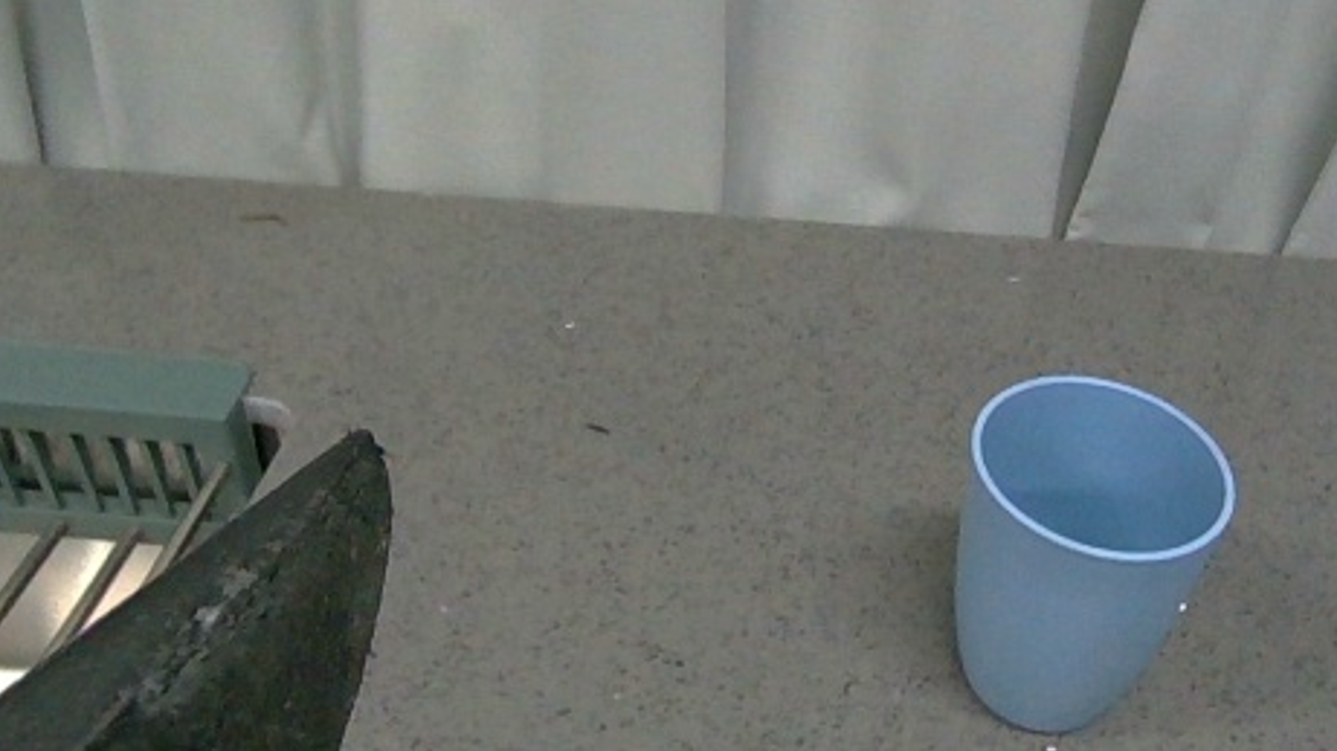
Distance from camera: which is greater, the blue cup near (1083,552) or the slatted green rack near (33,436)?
the slatted green rack
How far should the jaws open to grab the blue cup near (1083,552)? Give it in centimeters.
7.4 cm
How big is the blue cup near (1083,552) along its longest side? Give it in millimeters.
116 mm
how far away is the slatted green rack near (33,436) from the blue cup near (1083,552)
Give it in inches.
17.0 in
